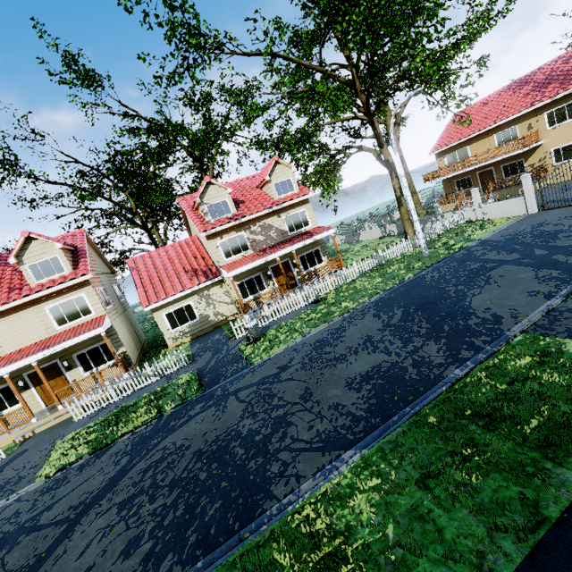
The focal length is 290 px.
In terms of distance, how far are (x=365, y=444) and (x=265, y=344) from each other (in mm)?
8037

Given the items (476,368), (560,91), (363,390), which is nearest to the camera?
(476,368)

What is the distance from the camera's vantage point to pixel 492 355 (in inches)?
287

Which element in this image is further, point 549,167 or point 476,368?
point 549,167

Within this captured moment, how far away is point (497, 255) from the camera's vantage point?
1381 centimetres

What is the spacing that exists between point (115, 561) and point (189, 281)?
581 inches

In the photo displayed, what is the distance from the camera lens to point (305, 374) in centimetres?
998

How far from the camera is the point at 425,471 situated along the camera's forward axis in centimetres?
506

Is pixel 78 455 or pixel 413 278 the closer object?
pixel 78 455

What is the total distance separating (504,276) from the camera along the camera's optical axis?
11344 millimetres

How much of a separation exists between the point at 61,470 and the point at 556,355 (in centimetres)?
1523

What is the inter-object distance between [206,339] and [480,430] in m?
15.6

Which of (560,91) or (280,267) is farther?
(560,91)

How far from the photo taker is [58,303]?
1589 cm

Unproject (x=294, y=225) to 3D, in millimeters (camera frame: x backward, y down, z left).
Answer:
(-20906, -4410, -621)

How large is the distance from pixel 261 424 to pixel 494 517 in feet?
18.3

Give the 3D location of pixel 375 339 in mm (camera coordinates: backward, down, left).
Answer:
(-10438, 1941, -3278)

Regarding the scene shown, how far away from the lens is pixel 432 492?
4688mm

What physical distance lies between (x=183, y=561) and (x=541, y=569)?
18.1ft

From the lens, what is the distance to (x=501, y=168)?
28.0m

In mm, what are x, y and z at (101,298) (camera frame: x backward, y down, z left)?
(-17062, 773, 11011)

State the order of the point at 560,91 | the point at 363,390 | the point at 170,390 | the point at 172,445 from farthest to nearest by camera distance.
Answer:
the point at 560,91
the point at 170,390
the point at 172,445
the point at 363,390

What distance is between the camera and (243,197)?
2078 cm
